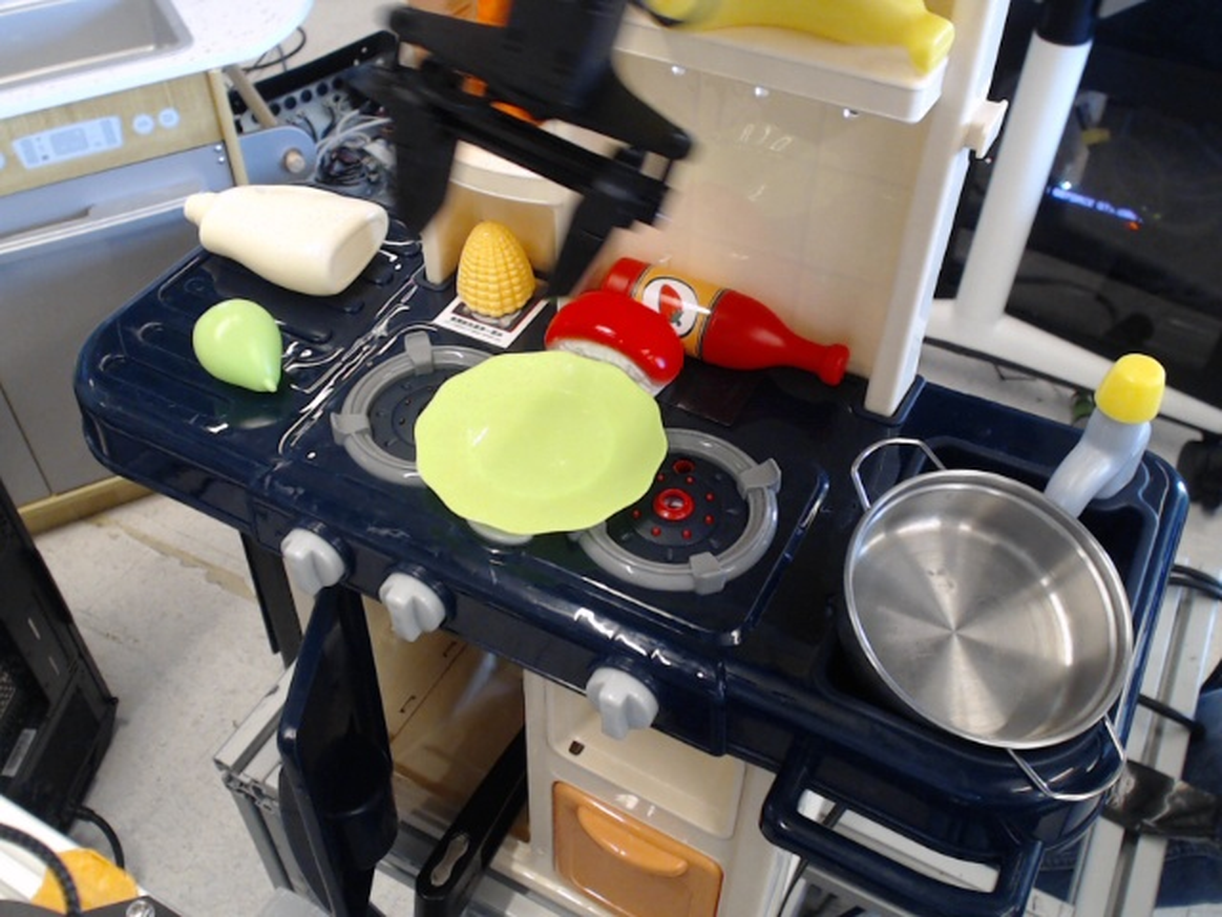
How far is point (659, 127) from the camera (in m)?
0.353
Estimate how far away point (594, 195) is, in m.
0.355
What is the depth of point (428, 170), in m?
0.374
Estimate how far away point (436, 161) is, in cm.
37.8
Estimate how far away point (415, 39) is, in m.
0.348
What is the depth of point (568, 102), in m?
0.341
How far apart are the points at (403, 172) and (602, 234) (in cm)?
6.8
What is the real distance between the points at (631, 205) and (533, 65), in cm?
5.0
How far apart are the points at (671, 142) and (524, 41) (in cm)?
5.2
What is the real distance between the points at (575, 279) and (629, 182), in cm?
3.9
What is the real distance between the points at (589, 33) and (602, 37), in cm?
1.3
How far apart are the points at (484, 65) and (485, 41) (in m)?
0.015
